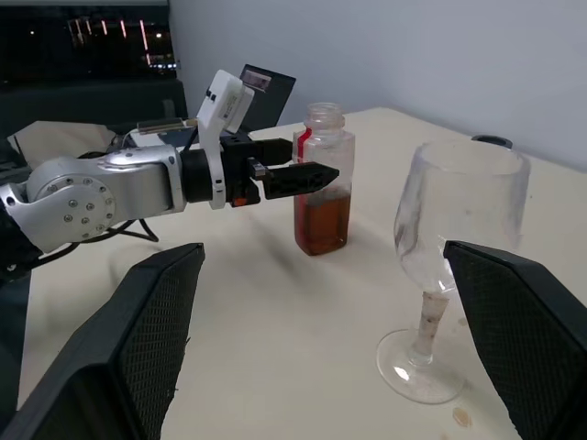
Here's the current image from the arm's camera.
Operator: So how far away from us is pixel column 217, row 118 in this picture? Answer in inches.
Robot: Close to 11.0 inches.
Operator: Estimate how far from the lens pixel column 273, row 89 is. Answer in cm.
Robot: Roughly 90.0 centimeters.
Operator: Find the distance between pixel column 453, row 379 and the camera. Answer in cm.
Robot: Somewhere near 26.5 centimeters.
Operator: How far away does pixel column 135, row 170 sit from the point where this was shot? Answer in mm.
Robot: About 274 millimeters from the camera.
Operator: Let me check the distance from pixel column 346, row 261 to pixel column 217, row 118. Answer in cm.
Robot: Roughly 19.9 centimeters.
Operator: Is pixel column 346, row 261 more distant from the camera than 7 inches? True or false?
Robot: true
